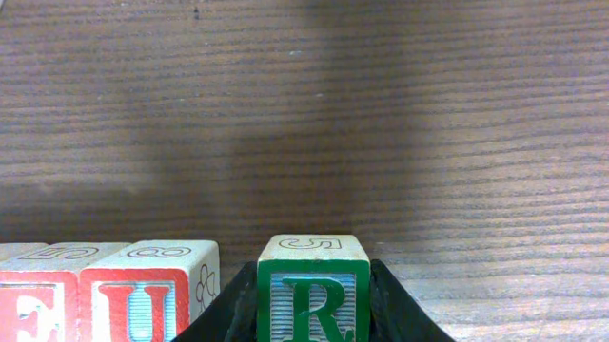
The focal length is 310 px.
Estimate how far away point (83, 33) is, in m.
0.11
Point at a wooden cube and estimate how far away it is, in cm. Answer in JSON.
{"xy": [11, 250], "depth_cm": 10.1}
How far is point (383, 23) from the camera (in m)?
0.11
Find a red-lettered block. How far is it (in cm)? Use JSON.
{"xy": [39, 274], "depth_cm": 8.2}
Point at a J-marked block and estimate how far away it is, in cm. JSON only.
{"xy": [314, 266], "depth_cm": 7.8}
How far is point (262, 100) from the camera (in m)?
0.11
